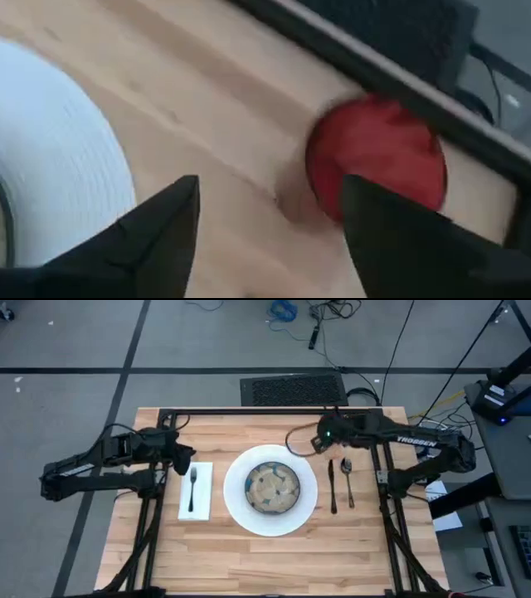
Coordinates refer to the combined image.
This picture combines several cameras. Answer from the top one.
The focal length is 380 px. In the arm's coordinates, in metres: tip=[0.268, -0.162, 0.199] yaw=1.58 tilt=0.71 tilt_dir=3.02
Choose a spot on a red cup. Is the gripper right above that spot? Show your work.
Red cup: pixel (378, 157)
Going straight down, the gripper lands at: (216, 235)
Offset right in the image ≈ 0.088 m
Offset up in the image ≈ 0.039 m
Image right, in the arm's axes = (cos(yaw), sin(yaw)) = (cos(1.58), sin(1.58)) = (-0.009, 1.000)
Image up, in the arm's axes = (-sin(yaw), cos(yaw)) = (-1.000, -0.009)
Move = offset right × image right + offset up × image up = 0.088 × (-0.009, 1.000) + 0.039 × (-1.000, -0.009) = (-0.040, 0.088) m
Goal = tip + move = (0.268, -0.162) + (-0.040, 0.088) = (0.228, -0.074) m
Length of the move = √((-0.040)² + 0.088²) = 0.097 m
Lined up (within 0.02 m)? 0.097 ≥ 0.02, so no
